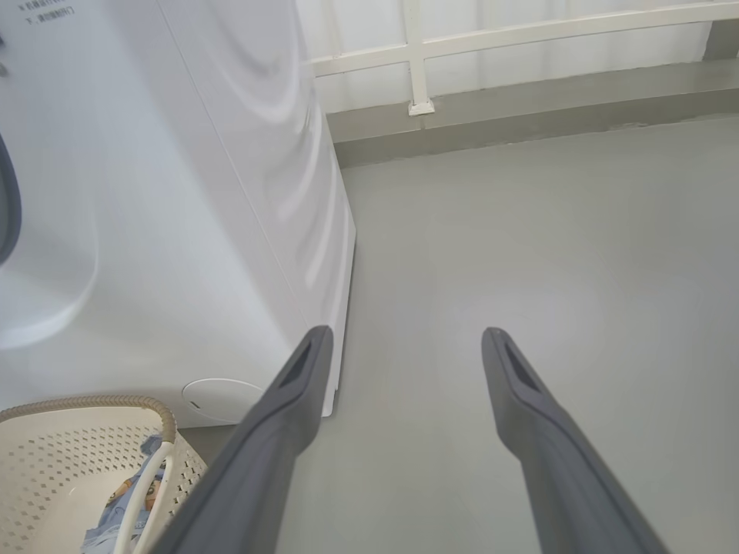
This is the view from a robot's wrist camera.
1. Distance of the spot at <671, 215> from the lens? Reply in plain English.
The camera is separated from the spot at <671, 215> by 67.3 cm.
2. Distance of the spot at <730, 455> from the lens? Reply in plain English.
The camera is separated from the spot at <730, 455> by 36.4 cm.
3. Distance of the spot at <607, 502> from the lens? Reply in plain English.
The camera is separated from the spot at <607, 502> by 5.6 cm.
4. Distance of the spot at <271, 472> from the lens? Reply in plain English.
The camera is separated from the spot at <271, 472> by 6.5 cm.
